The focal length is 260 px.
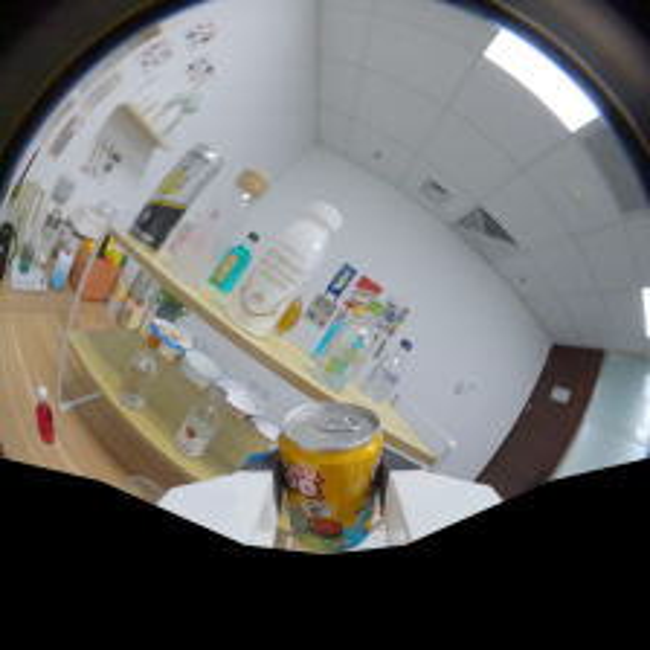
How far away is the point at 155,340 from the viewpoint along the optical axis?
0.24 m

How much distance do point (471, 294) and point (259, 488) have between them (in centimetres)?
249.9

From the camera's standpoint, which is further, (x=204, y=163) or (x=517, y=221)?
(x=517, y=221)

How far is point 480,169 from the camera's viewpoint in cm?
121.3

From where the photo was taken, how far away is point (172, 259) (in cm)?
23.1

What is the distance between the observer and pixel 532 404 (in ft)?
6.77

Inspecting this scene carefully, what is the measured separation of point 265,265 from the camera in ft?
0.74

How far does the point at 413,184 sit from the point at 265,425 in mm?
2148

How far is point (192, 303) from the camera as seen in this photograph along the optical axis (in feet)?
0.69

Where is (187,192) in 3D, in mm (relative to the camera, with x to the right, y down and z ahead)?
(-162, -157, 234)

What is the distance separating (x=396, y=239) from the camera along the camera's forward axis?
207.5 cm

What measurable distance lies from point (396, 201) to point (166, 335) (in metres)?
2.18

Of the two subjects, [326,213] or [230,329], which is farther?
[326,213]

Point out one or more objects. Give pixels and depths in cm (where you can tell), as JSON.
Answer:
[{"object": "two-level wooden shelf", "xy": [219, 297]}, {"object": "white bottle", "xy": [294, 262], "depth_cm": 22.8}, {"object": "small blue-labelled bottle", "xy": [233, 265], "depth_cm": 34.0}, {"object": "ceiling", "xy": [436, 103]}, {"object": "flat light panel", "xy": [541, 76]}, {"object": "air vent", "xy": [486, 224], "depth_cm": 167.3}]

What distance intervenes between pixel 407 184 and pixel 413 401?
1954 mm

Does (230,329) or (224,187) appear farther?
(224,187)

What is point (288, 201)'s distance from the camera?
2033mm

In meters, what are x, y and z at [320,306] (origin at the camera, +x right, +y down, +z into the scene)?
(-0.037, -0.168, 2.053)
